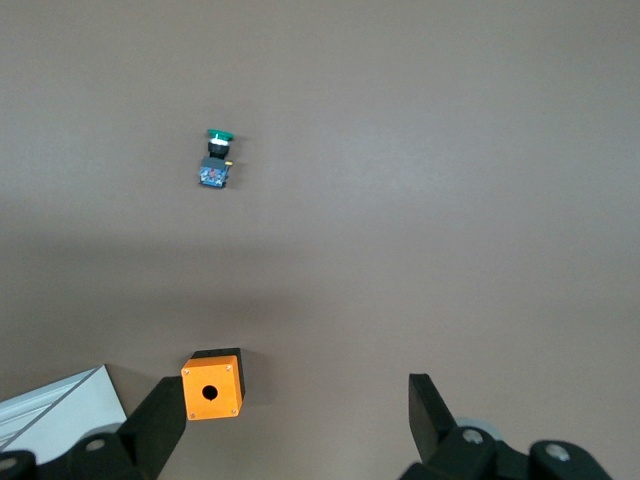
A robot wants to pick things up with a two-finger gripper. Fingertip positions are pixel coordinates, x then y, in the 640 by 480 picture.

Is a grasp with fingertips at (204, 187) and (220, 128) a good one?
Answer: Yes

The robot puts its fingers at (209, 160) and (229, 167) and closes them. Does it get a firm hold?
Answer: No

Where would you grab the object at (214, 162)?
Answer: [[200, 154], [240, 165]]

